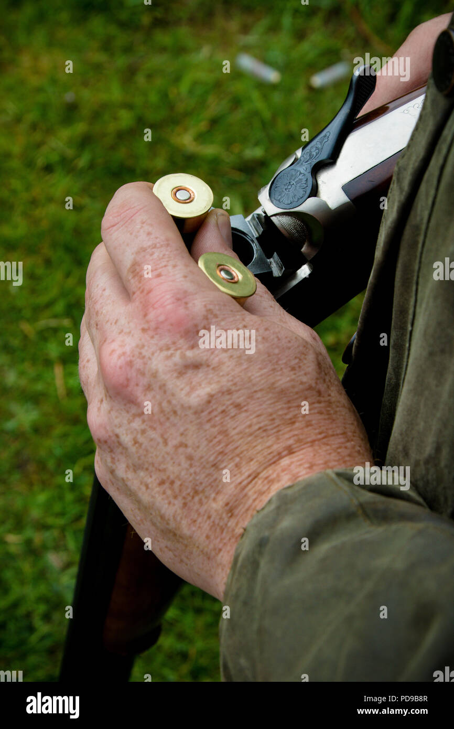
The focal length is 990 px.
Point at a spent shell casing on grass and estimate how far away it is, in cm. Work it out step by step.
Position in the image: (257, 68)
Edge pixels: (236, 57), (280, 80)
Apparent size = sqrt((280 - 236)^2 + (80 - 57)^2) = 50 px
True size: about 6.3 cm
Depth = focal length * true size / apparent size = 990 * 6.3 / 50 = 124.7 cm
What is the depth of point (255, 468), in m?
0.479
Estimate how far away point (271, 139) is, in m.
1.225
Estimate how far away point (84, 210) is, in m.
1.188
